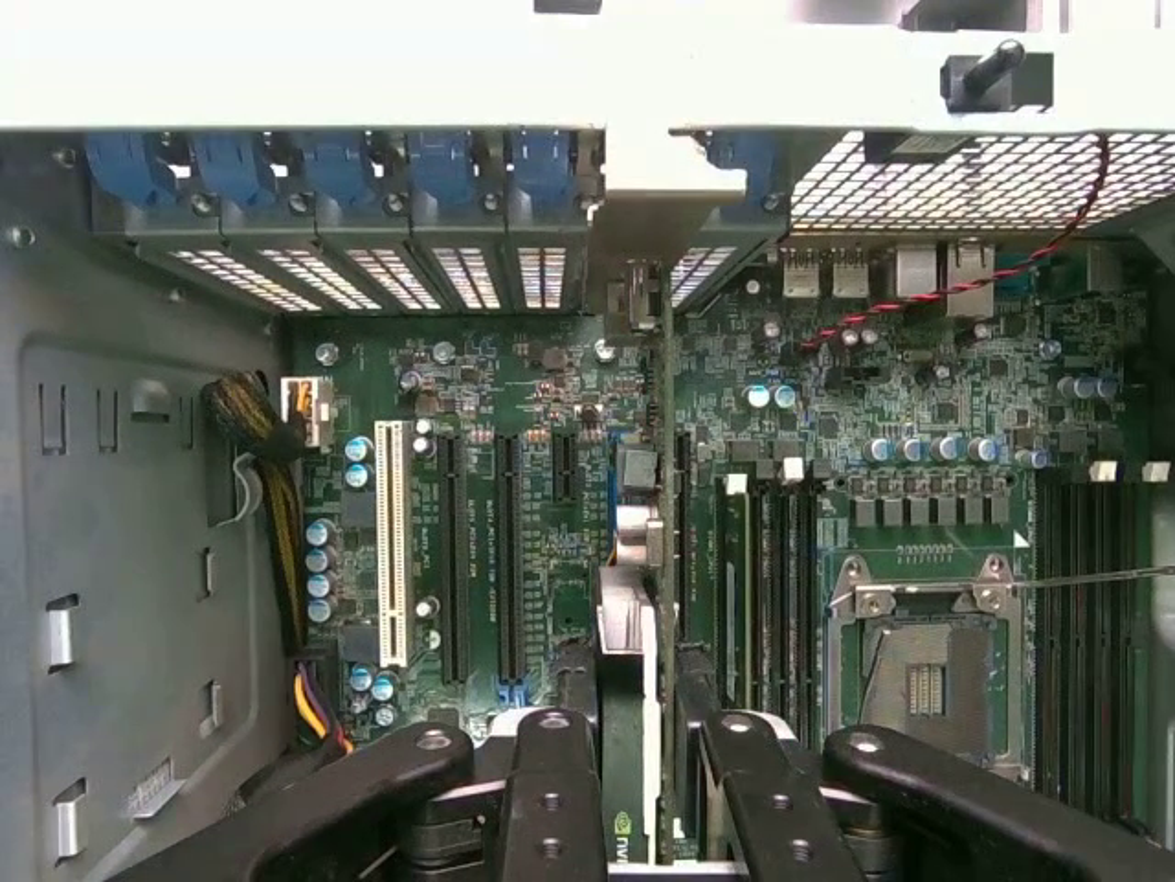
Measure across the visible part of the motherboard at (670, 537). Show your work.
Physical span ≈ 30.7 cm
Endpoints: (308, 542), (1130, 531)
Apparent span = √((1130 - 308)² + (542 - 531)²) = 822 px
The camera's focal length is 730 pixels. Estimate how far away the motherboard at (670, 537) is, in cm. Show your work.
Depth = focal length × physical span / apparent span = 730 × 30.7 / 822 = 27.3 cm
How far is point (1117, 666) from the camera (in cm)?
27.6
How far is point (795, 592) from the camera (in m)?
0.270
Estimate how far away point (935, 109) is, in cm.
11.9
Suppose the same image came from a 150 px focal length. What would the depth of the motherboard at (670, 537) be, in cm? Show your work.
Depth = focal length × physical span / apparent span = 150 × 30.7 / 822 = 5.6 cm
